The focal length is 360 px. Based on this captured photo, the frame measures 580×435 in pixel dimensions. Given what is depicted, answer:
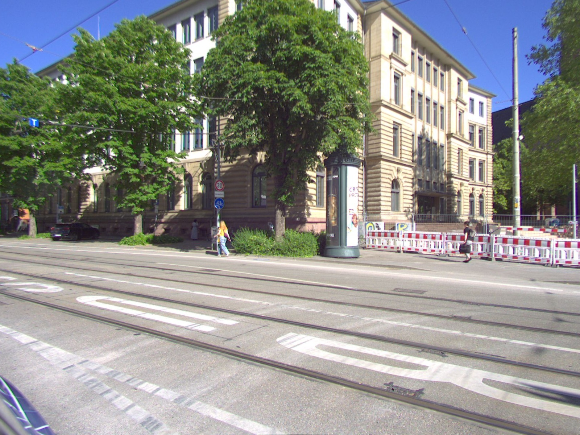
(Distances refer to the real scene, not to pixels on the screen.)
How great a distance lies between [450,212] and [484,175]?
14125 mm

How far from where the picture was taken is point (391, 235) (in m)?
19.0

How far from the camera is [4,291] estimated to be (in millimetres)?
8049

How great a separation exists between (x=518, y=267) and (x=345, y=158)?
7812 mm

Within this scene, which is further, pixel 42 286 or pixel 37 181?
pixel 37 181

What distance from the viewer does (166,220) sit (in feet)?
103

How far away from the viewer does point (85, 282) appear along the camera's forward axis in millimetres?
9167

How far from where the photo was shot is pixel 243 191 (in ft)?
85.9

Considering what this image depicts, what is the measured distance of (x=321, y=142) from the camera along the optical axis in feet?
48.7

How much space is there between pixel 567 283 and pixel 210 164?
79.4 feet

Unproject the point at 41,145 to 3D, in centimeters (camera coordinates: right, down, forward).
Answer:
(-2200, -619, 3263)

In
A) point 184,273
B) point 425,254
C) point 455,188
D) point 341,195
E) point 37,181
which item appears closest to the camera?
point 184,273

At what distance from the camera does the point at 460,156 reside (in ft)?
140

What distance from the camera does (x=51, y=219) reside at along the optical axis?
43.5 metres

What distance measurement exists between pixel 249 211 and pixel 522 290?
64.4ft

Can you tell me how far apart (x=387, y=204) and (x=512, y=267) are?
1727 centimetres

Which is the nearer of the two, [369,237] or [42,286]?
[42,286]

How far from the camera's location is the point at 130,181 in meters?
23.0

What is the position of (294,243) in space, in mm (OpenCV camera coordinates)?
(198, 1133, 16474)

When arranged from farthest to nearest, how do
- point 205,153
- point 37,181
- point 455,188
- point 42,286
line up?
point 455,188
point 37,181
point 205,153
point 42,286

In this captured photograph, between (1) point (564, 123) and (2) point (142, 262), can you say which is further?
(1) point (564, 123)

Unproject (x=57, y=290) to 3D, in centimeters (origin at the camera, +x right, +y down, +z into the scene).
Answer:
(-510, 157, 809)

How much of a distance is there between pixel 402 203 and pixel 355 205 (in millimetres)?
17872
